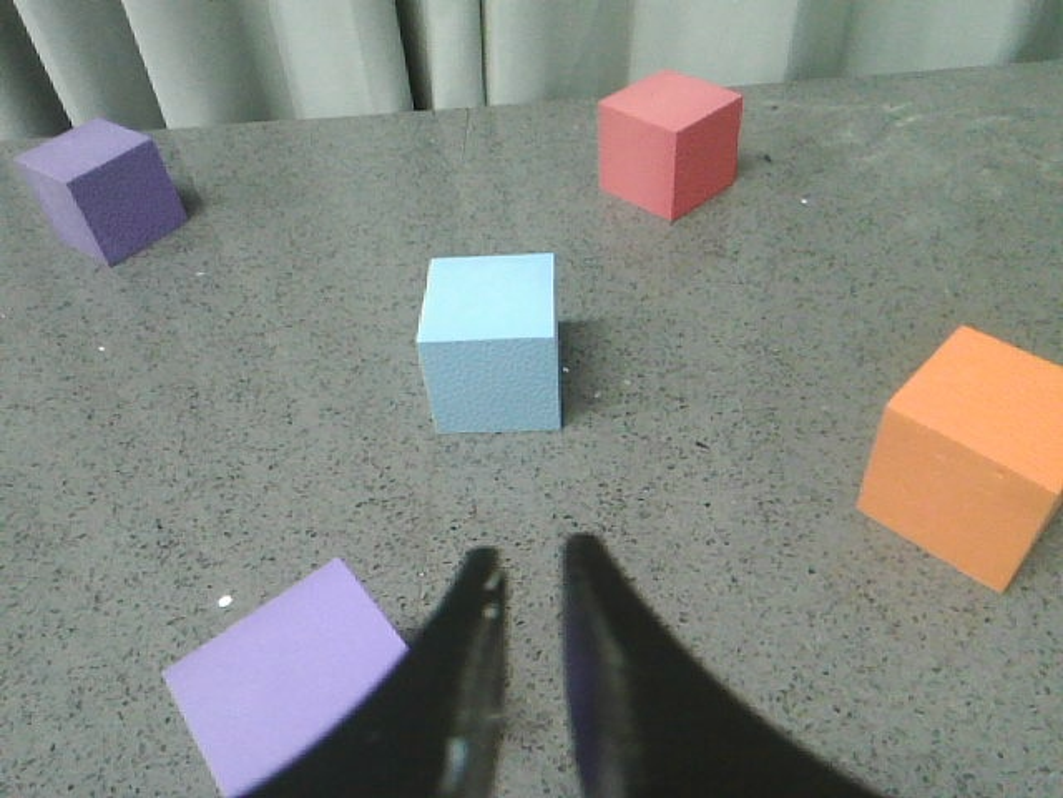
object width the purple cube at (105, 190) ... 8 cm
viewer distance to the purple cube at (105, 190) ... 49 cm
